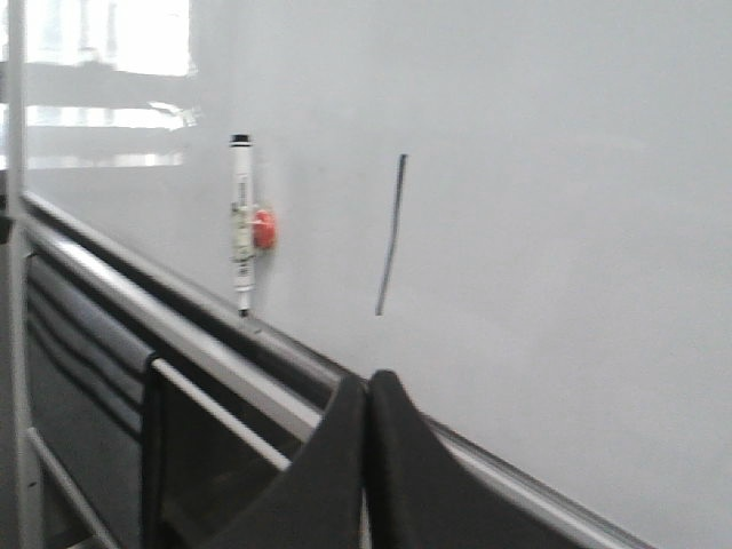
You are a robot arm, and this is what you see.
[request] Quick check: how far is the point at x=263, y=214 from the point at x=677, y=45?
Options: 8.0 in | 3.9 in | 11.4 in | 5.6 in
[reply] 11.4 in
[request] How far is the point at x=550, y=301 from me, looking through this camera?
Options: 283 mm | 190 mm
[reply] 283 mm
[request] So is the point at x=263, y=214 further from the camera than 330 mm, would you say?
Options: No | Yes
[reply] Yes
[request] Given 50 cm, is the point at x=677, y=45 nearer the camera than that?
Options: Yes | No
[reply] Yes
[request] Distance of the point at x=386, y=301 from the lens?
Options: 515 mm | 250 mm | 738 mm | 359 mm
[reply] 359 mm
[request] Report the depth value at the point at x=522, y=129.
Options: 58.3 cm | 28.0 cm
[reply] 28.0 cm
